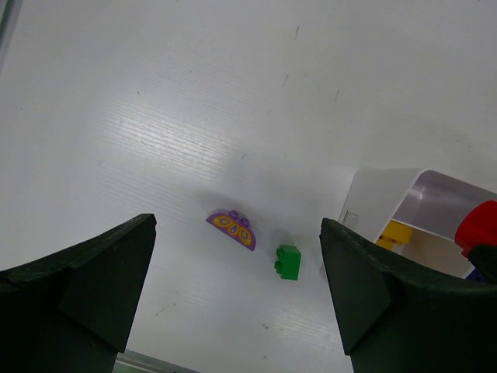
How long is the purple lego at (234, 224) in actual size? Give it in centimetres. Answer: 5 centimetres
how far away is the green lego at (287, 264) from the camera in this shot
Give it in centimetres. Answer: 34 centimetres
